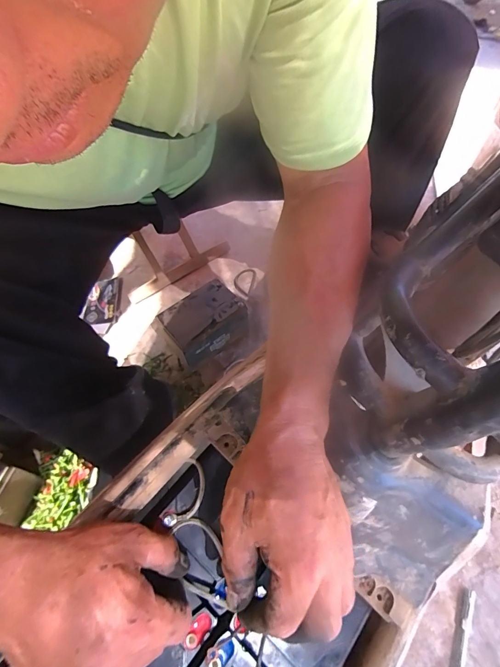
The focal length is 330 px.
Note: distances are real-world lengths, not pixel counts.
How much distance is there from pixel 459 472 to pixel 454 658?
37.8cm

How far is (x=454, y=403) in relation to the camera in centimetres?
20.0

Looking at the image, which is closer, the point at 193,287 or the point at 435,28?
the point at 435,28

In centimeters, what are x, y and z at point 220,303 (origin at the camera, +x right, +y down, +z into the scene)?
(-5.7, -5.7, 64.3)

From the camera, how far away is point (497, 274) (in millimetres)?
311

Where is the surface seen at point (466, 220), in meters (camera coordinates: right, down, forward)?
(0.164, -0.086, 0.251)

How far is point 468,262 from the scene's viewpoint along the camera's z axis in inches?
13.52

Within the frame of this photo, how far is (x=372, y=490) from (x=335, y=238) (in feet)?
0.670

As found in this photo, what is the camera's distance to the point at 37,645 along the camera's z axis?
0.193 metres

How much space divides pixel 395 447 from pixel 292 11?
29.4cm

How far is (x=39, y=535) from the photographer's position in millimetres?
217

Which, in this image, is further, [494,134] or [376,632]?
[494,134]

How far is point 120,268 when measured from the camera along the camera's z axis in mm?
842

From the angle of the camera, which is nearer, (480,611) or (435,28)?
(435,28)

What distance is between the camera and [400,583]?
28.2cm

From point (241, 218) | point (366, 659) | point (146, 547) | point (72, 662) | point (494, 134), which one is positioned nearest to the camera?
point (72, 662)

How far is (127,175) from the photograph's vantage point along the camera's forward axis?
302 millimetres

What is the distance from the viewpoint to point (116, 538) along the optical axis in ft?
0.767

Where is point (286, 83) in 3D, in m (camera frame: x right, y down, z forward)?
(0.025, -0.176, 0.234)

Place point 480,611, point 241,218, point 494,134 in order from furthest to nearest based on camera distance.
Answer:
point 241,218
point 494,134
point 480,611

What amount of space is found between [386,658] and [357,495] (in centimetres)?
13.5

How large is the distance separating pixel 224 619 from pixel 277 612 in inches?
4.64

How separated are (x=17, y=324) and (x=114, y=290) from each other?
56.9 centimetres
